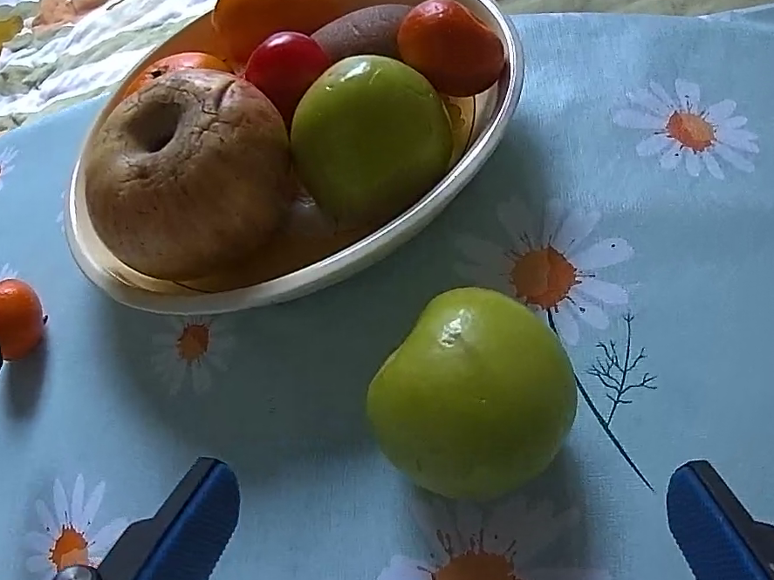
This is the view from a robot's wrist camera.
Q: Is the green apple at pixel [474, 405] under 3 inches wide? (Y/N)
A: Y.
Q: To reach the red tomato at pixel [284, 65] in this image, which way should the green apple go vertically?
A: up
Q: To place the green apple at the red tomato at pixel [284, 65], which direction across the image would it travel, left or right?
A: left
